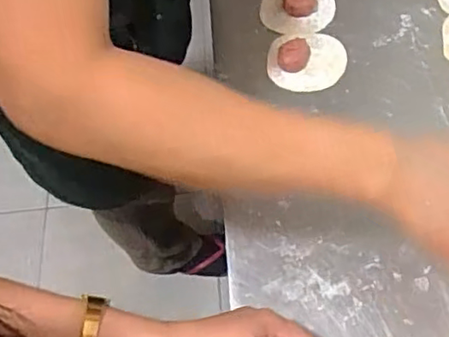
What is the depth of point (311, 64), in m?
0.62
